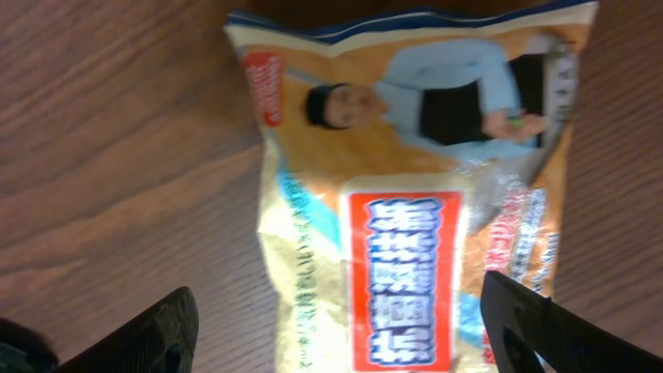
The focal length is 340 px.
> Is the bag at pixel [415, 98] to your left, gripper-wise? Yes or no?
No
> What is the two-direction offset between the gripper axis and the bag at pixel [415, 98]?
30 mm right, 50 mm up
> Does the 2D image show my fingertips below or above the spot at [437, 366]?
Above
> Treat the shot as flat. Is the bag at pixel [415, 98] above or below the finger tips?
Above
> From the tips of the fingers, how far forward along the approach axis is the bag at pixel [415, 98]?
Around 44 mm
